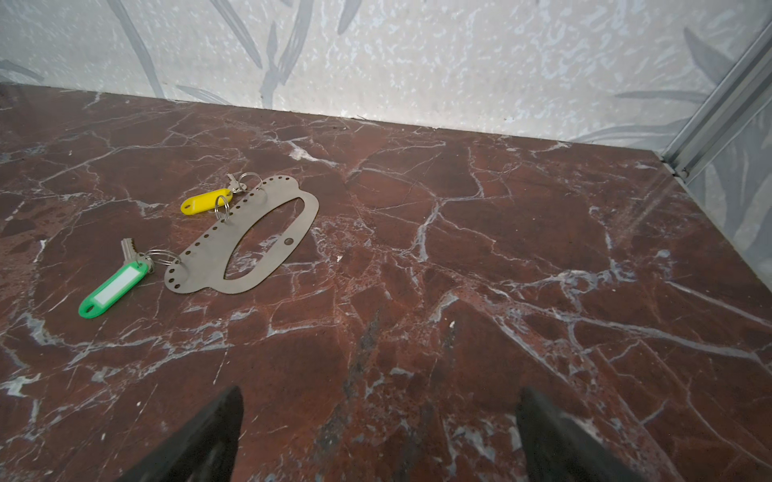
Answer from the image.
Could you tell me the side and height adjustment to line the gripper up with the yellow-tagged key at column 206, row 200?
left 0.164 meters and up 0.003 meters
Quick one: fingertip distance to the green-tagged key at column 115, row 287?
0.228 meters
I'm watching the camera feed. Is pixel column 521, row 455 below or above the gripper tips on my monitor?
below
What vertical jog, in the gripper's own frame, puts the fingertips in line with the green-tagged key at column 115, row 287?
down 0.034 meters
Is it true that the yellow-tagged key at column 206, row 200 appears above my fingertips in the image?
yes
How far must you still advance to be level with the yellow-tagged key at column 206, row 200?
0.197 meters
